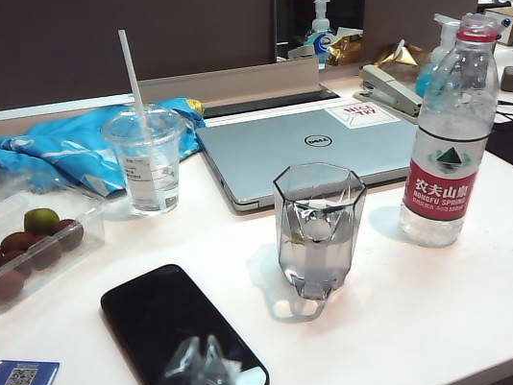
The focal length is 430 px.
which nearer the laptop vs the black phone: The black phone.
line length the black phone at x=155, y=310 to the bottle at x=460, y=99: 326mm.
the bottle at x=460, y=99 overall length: 227mm.
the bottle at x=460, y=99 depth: 384mm.
